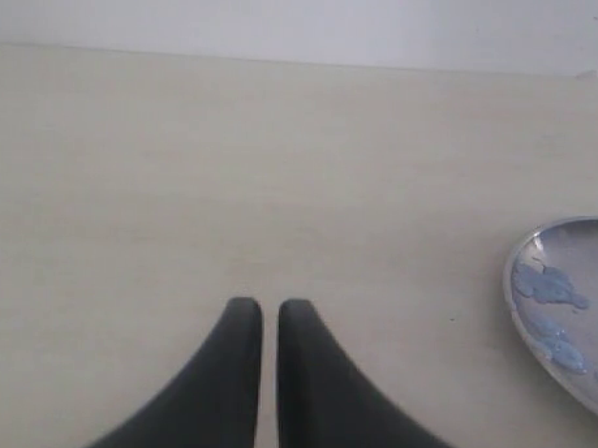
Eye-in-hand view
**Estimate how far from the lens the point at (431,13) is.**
64.8 cm.

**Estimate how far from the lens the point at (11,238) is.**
41.6 cm.

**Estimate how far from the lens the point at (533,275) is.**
38.7 cm.

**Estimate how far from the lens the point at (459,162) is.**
52.1 cm.

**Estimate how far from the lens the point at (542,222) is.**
45.6 cm.

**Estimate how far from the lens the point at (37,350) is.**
34.1 cm.

